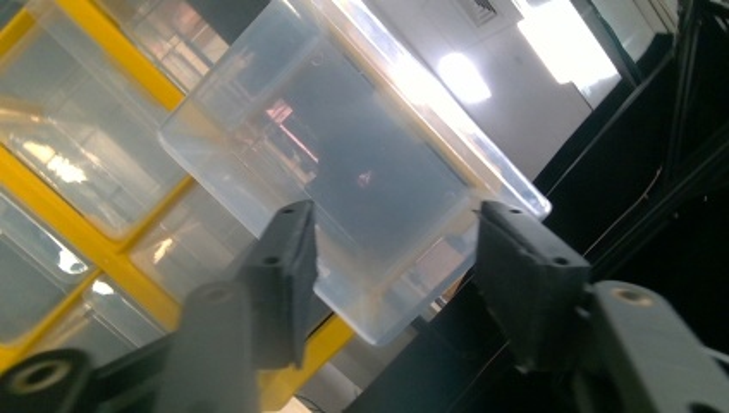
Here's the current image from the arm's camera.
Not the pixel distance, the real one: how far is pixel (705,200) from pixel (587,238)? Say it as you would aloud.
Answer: three hundred twenty-nine millimetres
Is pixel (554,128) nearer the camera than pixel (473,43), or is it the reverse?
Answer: pixel (554,128)
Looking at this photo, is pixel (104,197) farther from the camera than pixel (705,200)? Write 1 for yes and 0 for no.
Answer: 0
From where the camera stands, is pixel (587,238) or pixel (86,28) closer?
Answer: pixel (86,28)
